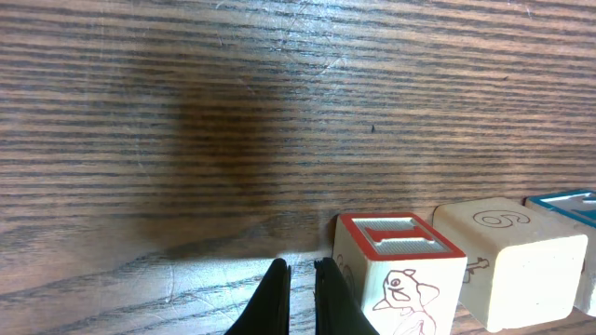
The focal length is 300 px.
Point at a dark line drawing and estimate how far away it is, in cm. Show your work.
Location: (495, 219)
Opposite edges: (473, 219), (529, 219)
Size in the image = 529 - 473 = 56 px
Real size ~ 1.7 cm
Depth = focal length * real size / size in the image = 300 * 1.7 / 56 = 9.1 cm
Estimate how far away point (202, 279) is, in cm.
10.3
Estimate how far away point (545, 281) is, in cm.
8.9
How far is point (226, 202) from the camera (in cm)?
9.7
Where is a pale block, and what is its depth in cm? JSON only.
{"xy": [524, 251], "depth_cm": 8.4}
